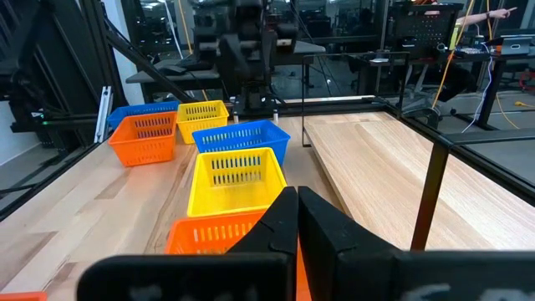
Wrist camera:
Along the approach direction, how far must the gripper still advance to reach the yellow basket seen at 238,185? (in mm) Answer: The yellow basket seen at 238,185: 288mm.
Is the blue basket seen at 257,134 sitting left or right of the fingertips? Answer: Easy: left.
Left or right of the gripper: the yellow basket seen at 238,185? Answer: Left.
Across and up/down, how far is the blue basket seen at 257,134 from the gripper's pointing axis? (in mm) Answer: The gripper should go 39mm left and 96mm down.
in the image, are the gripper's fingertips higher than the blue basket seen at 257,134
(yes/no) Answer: No.
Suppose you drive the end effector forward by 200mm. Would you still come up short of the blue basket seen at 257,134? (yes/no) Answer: yes
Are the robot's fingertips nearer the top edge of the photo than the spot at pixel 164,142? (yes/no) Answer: No.
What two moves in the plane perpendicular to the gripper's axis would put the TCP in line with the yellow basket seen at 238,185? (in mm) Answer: You'd move 63mm left and 145mm down.
